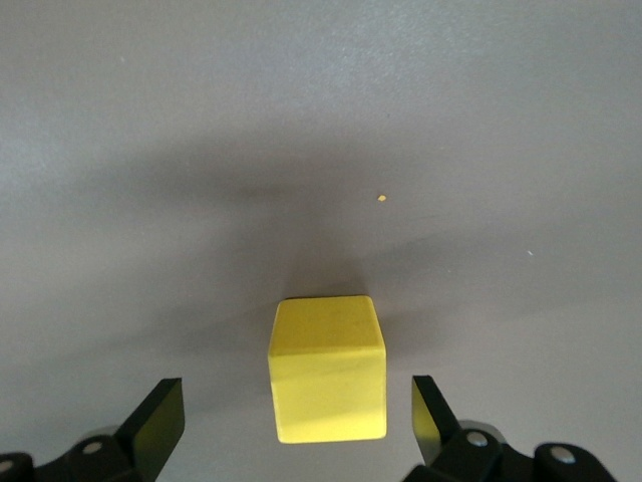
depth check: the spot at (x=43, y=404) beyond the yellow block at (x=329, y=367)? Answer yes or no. yes
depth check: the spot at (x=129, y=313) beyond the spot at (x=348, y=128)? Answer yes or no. yes
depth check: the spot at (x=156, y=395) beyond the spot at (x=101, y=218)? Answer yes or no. no
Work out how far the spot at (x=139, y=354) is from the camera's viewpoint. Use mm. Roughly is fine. 216 millimeters
